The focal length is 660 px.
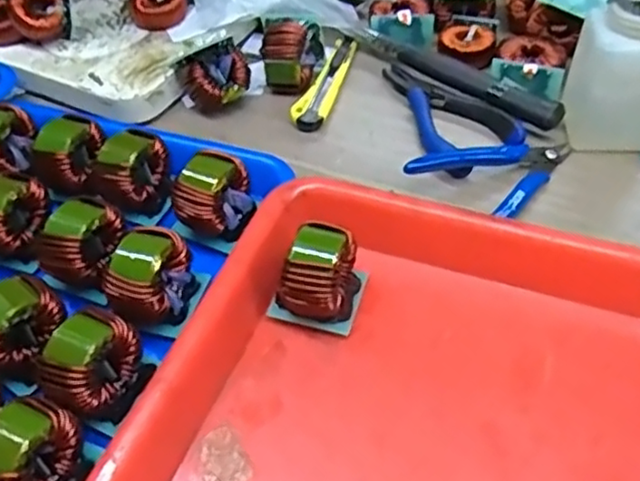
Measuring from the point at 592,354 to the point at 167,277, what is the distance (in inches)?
9.12

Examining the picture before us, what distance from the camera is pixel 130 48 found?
0.534 meters

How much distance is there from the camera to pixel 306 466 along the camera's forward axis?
0.318 meters

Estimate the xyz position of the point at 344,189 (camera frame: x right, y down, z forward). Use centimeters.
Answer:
(1.4, -3.1, 39.8)

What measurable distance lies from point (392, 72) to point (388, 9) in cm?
6.8

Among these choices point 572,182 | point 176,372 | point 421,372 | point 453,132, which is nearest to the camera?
point 176,372

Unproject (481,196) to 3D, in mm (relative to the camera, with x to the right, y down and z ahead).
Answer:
(110, -30, 451)

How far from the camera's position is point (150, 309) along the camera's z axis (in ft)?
1.148

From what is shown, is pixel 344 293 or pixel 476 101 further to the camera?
pixel 476 101

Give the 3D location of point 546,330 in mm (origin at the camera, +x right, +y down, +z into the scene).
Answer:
(124, 49, 364)

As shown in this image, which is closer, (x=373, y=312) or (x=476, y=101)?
(x=373, y=312)

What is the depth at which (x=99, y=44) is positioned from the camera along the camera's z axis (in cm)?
54.0

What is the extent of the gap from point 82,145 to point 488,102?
27.8 cm

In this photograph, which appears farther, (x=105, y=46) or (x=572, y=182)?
(x=105, y=46)

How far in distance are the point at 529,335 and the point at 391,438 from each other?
0.099 m

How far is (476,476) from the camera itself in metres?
0.310

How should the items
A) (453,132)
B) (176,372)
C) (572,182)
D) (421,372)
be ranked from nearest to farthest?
(176,372), (421,372), (572,182), (453,132)

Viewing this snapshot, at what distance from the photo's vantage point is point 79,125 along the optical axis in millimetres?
429

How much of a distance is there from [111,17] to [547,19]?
359mm

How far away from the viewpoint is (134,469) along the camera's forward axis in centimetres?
29.3

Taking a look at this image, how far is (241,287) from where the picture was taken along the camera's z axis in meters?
0.357

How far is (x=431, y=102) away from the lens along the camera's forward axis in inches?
19.38

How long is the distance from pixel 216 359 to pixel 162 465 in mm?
56
